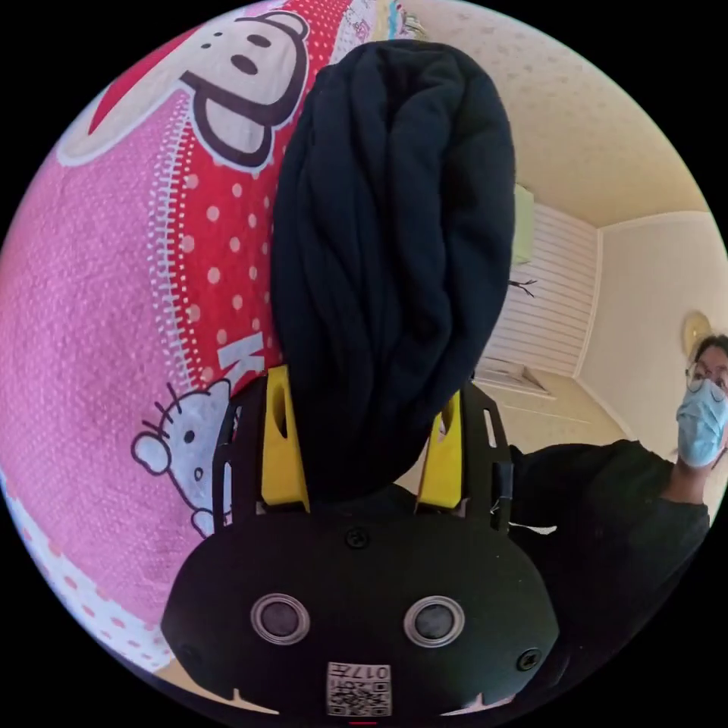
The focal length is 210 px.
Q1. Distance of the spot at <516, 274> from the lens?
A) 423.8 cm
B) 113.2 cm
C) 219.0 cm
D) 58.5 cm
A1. C) 219.0 cm

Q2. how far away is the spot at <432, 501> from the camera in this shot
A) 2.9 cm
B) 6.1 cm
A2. B) 6.1 cm

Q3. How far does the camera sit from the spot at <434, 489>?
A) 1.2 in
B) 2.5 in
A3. B) 2.5 in

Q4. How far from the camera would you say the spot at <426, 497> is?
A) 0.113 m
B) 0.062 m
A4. B) 0.062 m

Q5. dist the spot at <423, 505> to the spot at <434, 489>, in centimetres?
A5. 0.6 cm.

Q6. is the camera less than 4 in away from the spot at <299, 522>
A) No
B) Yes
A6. B) Yes

